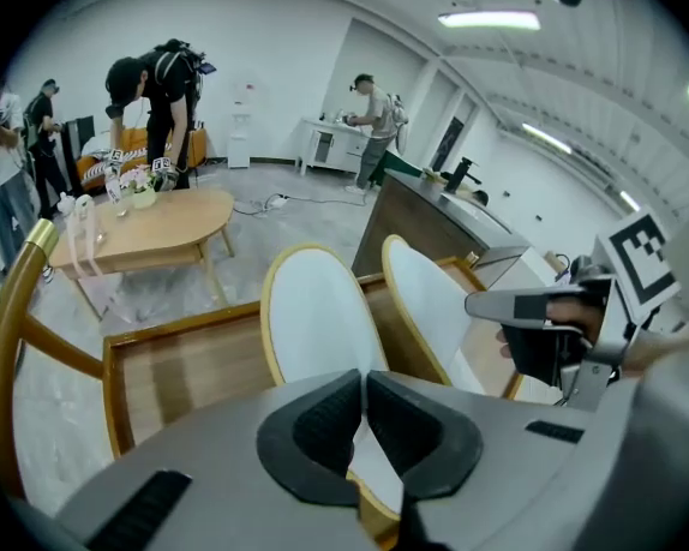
Question: how about pixel (359, 240), is it farther than 3m from the camera
Options: Yes | No
Answer: No

Question: How far is pixel (505, 166) to pixel (355, 201)?
Options: 2.25m | 17.65m | 4.47m | 8.89m
Answer: 4.47m

Question: What's the straight distance from pixel (359, 240) over to pixel (195, 258)?
Options: 2.38m | 1.25m
Answer: 1.25m

Question: Give me the depth of pixel (349, 174).
Options: 1.44m | 6.16m | 2.98m | 12.73m
Answer: 2.98m

Question: Could you work out the distance between pixel (225, 252) and pixel (327, 187)?
Options: 1.63m | 0.83m | 0.43m | 3.18m
Answer: 1.63m

Question: Now determine: pixel (327, 187) or pixel (195, 258), which is farther from the camera?
Options: pixel (327, 187) | pixel (195, 258)
Answer: pixel (327, 187)

Question: How far off is pixel (355, 201) from whoever took this picture?
Options: 4.20m | 1.16m | 2.20m | 7.99m
Answer: 2.20m

Question: delta depth pixel (505, 166) vs pixel (225, 252)?
Options: 2.13m | 0.47m | 1.00m | 4.56m
Answer: 2.13m

